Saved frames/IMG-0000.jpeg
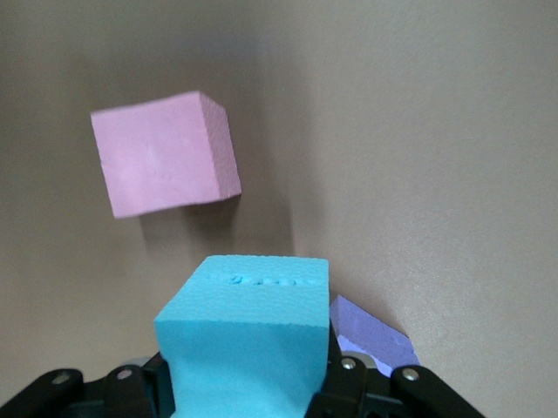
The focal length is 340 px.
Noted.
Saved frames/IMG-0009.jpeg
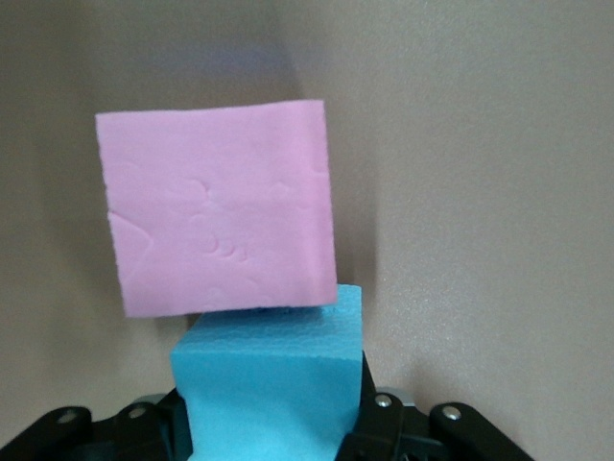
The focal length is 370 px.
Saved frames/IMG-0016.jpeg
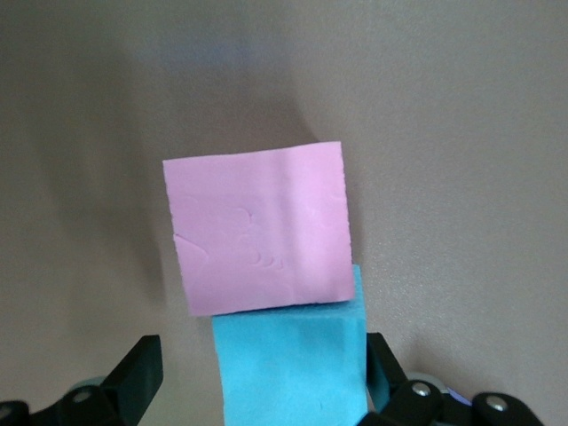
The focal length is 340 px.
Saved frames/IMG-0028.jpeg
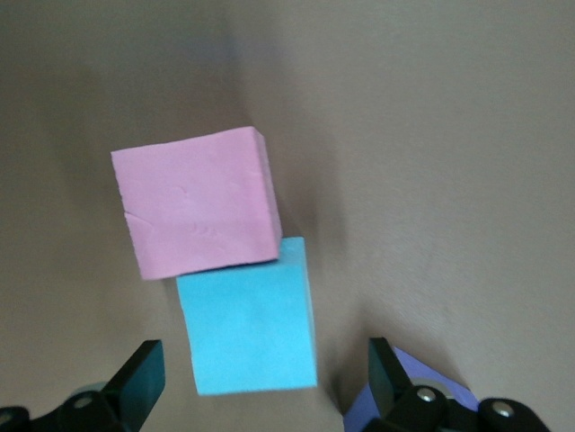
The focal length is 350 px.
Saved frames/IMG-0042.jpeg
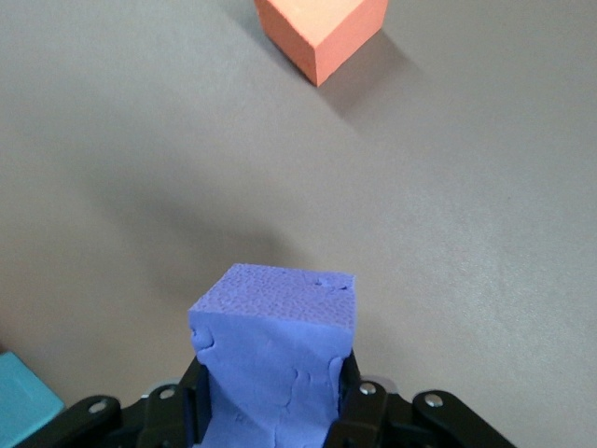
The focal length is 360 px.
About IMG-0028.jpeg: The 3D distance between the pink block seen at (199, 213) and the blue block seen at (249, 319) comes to 5.3 centimeters.
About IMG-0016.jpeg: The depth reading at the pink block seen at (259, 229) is 12.4 centimeters.
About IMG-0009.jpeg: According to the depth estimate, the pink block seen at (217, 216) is 10.5 centimeters from the camera.
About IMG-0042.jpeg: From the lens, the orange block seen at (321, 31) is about 20.1 centimeters away.
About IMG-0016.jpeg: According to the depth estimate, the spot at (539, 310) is 18.5 centimeters from the camera.
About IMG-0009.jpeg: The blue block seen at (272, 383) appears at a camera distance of 10.9 centimeters.
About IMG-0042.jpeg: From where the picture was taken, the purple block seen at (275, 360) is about 12.6 centimeters away.
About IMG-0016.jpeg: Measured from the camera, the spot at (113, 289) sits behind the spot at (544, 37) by 3.2 centimeters.
